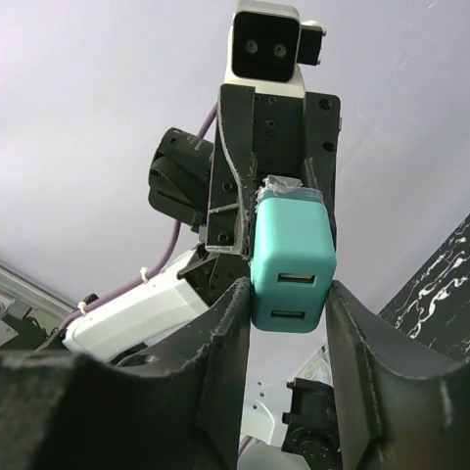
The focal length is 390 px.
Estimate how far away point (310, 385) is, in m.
0.494
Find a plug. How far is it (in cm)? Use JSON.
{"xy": [290, 258], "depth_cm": 12.3}
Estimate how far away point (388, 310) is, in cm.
70.0
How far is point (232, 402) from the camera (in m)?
0.104
